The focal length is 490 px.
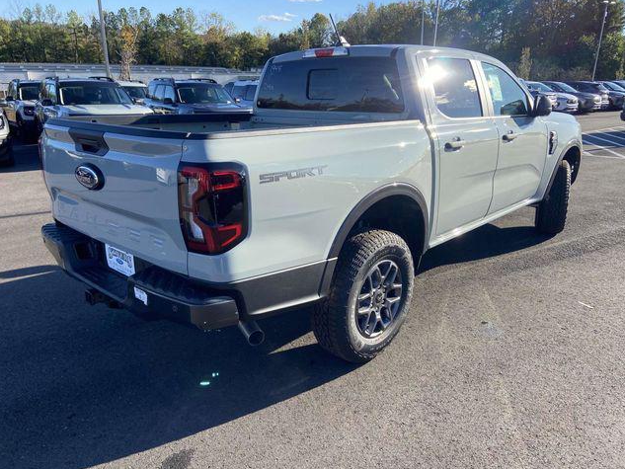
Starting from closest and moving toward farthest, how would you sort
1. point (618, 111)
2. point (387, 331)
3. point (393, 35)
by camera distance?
point (387, 331), point (618, 111), point (393, 35)

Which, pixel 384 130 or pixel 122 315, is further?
pixel 122 315

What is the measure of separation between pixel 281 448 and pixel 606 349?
2432 millimetres

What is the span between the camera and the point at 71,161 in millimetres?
3018

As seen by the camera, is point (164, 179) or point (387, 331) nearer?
point (164, 179)

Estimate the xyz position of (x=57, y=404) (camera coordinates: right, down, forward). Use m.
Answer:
(-1.49, 0.99, 2.85)

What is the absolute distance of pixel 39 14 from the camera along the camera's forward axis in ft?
239

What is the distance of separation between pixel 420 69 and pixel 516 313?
2080 millimetres

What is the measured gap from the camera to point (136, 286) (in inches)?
101

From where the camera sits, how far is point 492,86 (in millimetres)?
4357

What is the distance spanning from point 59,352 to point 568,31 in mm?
67786

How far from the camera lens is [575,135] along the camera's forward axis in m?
5.68

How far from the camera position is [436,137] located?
3465 millimetres

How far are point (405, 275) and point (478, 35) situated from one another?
73.2 metres

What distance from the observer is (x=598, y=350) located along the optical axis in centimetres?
342

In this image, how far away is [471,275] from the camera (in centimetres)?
469

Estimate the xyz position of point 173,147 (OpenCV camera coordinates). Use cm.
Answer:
(-65, -41, 228)

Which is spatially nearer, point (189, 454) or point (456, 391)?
point (189, 454)

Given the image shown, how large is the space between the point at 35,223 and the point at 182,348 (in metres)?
4.06

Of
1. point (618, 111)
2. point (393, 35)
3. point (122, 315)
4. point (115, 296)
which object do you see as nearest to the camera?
point (115, 296)

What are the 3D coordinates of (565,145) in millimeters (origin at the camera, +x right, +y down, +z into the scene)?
(2841, -999, 5455)

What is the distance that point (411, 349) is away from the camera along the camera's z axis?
3.45 m

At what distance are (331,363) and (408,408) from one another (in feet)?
2.10
